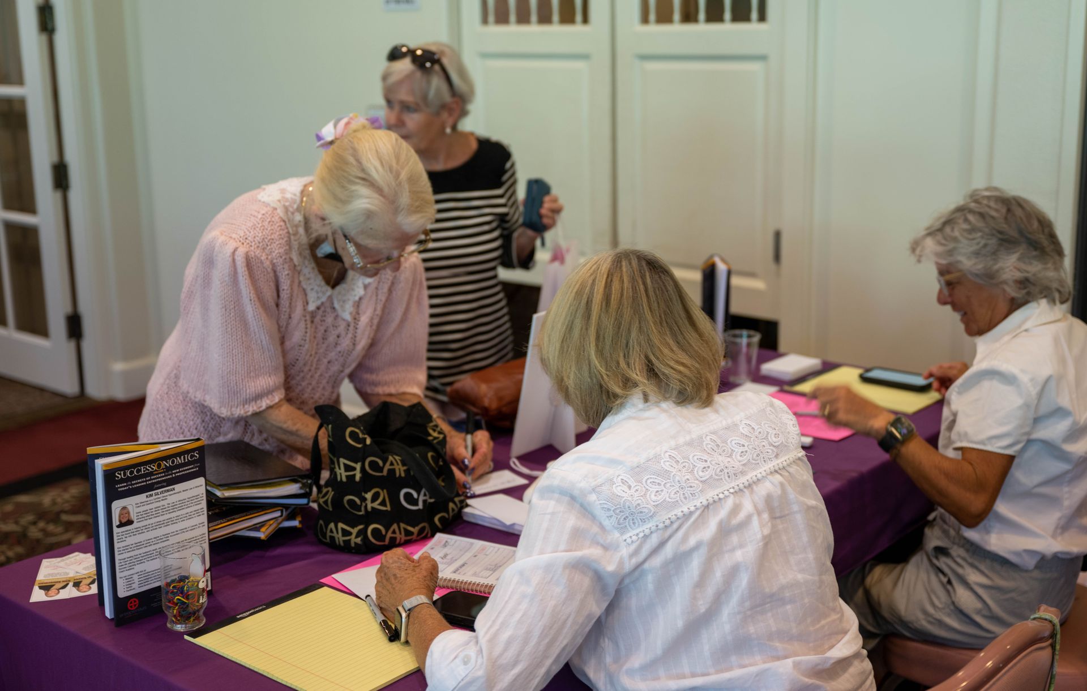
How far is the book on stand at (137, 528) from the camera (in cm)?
156.2
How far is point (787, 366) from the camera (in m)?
2.830
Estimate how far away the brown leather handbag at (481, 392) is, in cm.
239.8
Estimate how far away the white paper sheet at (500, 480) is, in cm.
212.7
